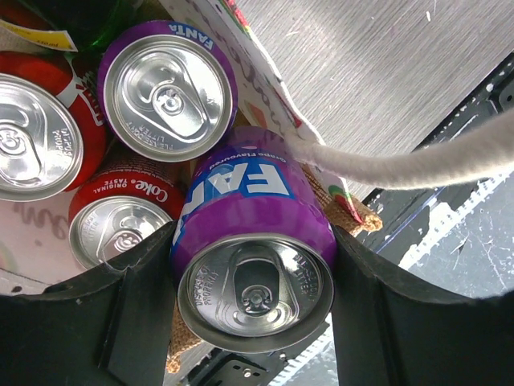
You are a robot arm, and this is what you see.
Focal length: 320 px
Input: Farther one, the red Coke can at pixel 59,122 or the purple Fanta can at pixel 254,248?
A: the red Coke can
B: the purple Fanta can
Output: A
